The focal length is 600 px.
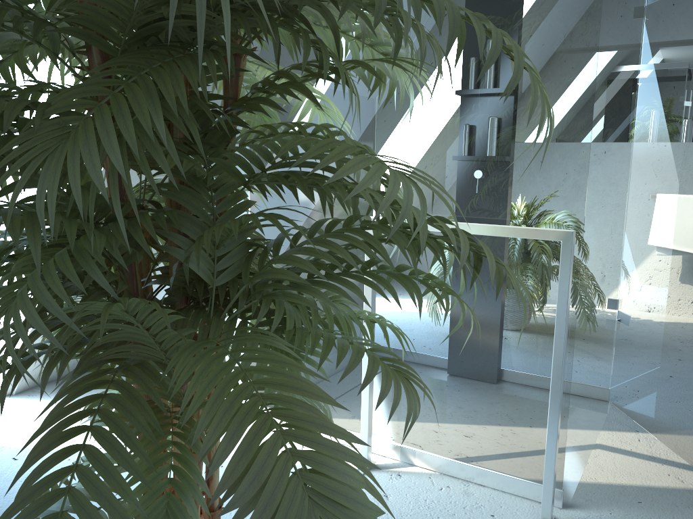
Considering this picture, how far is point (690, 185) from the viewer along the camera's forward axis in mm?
2131

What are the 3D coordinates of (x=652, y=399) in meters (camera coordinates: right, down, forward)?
(1.20, 0.55, 2.35)

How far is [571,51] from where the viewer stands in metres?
1.66

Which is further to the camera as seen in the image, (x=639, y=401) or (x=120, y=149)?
(x=639, y=401)

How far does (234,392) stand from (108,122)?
11.4 inches

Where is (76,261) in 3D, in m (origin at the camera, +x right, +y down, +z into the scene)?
(-0.33, 0.00, 0.72)

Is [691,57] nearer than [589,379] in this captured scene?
Yes

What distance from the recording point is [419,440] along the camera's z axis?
206 centimetres

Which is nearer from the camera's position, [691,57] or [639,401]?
[691,57]

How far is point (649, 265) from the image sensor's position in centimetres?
238

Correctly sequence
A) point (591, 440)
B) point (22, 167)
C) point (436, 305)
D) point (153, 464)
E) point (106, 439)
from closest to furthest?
point (22, 167) < point (106, 439) < point (153, 464) < point (436, 305) < point (591, 440)

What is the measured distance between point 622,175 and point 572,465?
1.23 meters

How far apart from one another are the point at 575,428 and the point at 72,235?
2.25 m

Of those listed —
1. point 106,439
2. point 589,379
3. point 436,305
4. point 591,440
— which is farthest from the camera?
point 589,379

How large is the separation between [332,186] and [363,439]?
4.59 feet

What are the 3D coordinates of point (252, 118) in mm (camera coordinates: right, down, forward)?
(-148, -223, 949)

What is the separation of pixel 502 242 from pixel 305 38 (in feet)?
4.01

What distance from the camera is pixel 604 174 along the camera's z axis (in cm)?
258

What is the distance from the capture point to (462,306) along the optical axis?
86 cm

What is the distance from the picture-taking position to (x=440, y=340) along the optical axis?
6.46ft

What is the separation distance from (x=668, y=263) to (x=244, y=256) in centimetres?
197

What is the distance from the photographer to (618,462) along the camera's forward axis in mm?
2125

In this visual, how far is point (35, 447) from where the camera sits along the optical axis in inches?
27.5
